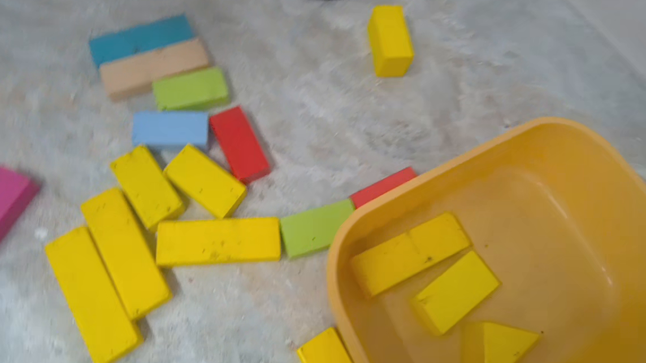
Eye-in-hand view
- the yellow building block @ (111, 332) long side: 9.3 cm
- the yellow bar @ (141, 284) size along longest axis: 9.3 cm
- measured distance the yellow bar @ (141, 284) to the yellow building block @ (111, 332): 3.3 cm
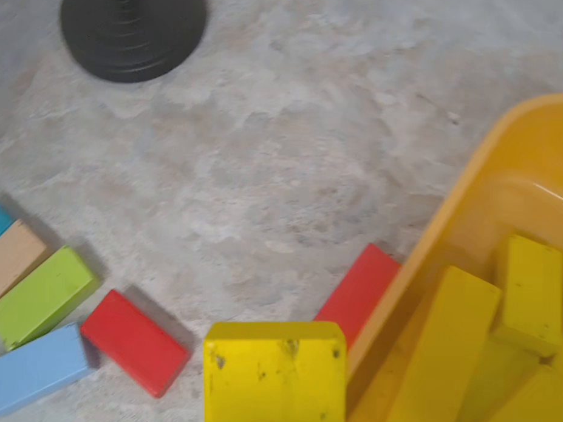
- the red block @ (117, 327) long side: 6.2 cm
- measured distance the red block @ (117, 327) to the yellow building block @ (275, 367): 18.5 cm
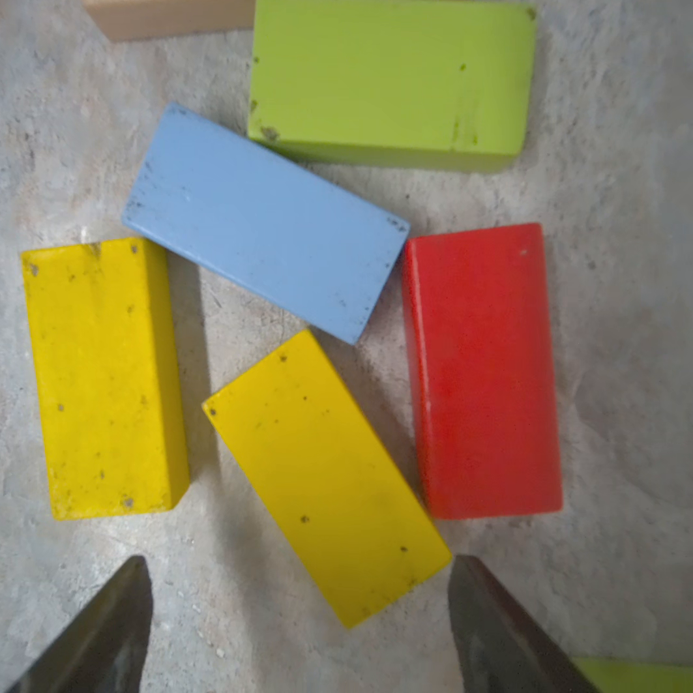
- the yellow block @ (293, 427) long side: 6.0 cm
- measured distance the lime-green block @ (384, 80) to the red block @ (476, 276): 4.5 cm
